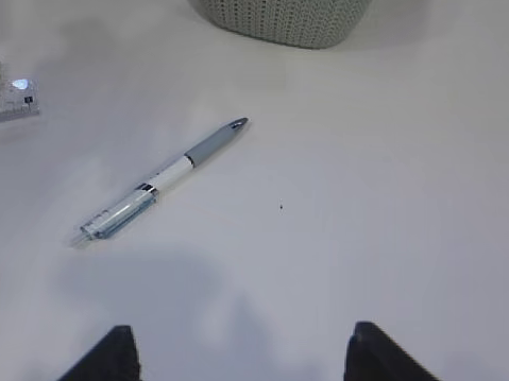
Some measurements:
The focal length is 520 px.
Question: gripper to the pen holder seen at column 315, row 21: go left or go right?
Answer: For the pen holder seen at column 315, row 21, it's right.

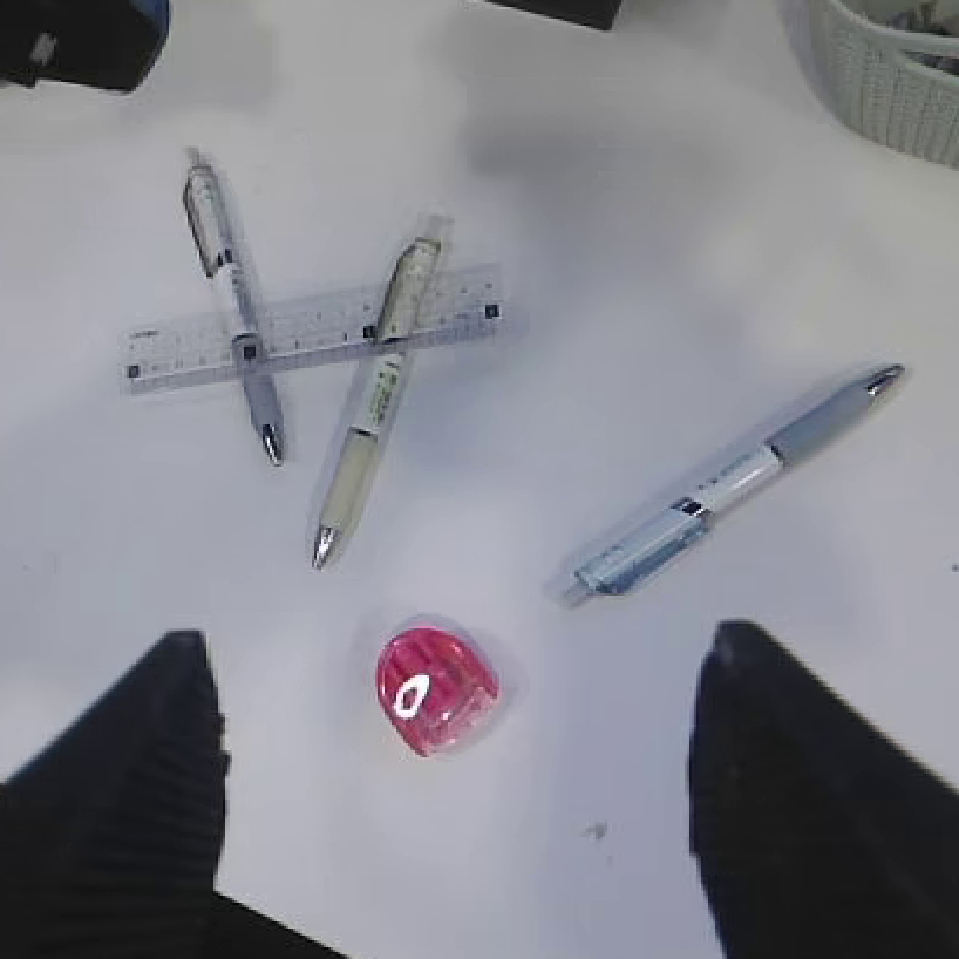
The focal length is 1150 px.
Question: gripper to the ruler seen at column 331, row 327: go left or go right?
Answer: For the ruler seen at column 331, row 327, it's left.

